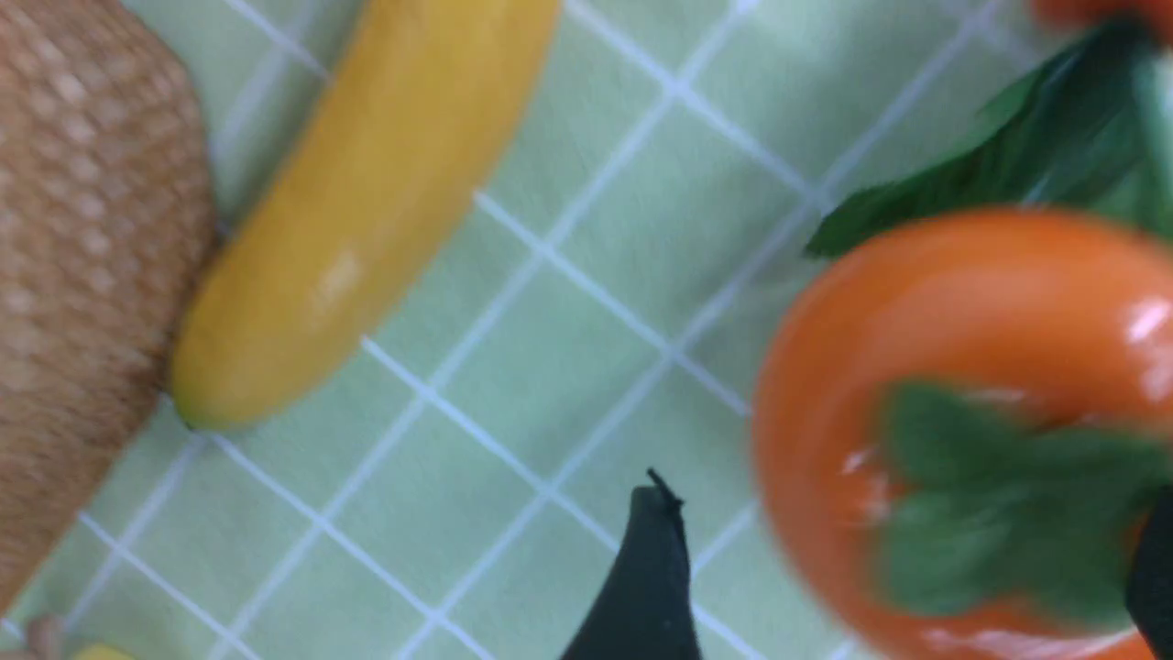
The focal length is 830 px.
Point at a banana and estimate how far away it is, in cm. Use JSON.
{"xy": [366, 201], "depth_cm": 16.1}
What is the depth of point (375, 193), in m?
0.16
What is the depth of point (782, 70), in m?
0.17
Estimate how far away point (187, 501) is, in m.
0.21
